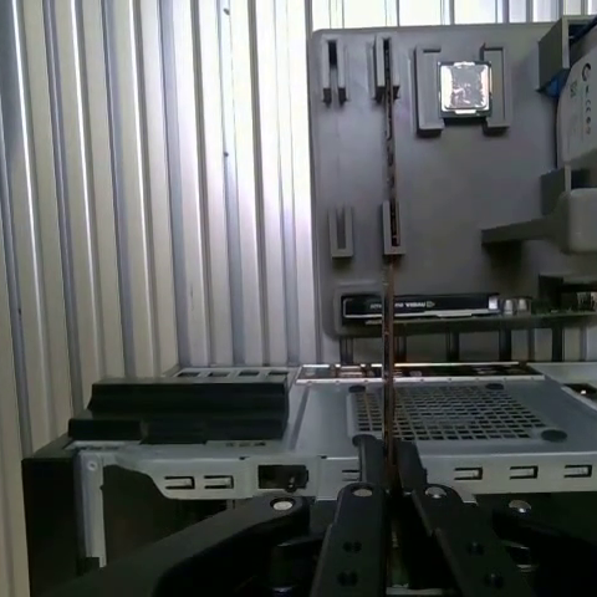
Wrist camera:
Would the square silver processor chip @ <464, 80> make it through a 2 cm-wide passage?
Answer:
No.
From the camera, how far is the square silver processor chip @ <464, 80> (centimeters)?
Answer:
Approximately 32.5 cm.
